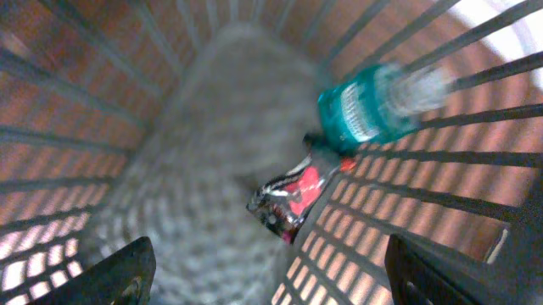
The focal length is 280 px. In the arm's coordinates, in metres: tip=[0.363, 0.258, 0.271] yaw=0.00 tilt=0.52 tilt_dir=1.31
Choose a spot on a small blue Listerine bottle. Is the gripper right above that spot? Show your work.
Small blue Listerine bottle: pixel (372, 107)
Where the gripper would land: (240, 189)
Offset right in the picture ≈ 0.107 m
Offset up in the picture ≈ 0.081 m
Picture right, in the arm's axes = (cos(yaw), sin(yaw)) = (cos(0.00), sin(0.00)) = (1.000, 0.000)
Picture up, in the arm's axes = (-sin(yaw), cos(yaw)) = (0.000, 1.000)
Move = offset right × picture right + offset up × picture up = 0.107 × (1.000, 0.000) + 0.081 × (0.000, 1.000) = (0.107, 0.081) m
New position = tip + move = (0.363, 0.258) + (0.107, 0.081) = (0.470, 0.339) m
Length of the move = √(0.107² + 0.081²) = 0.134 m
Lined up (within 0.02 m)? 0.134 ≥ 0.02, so no
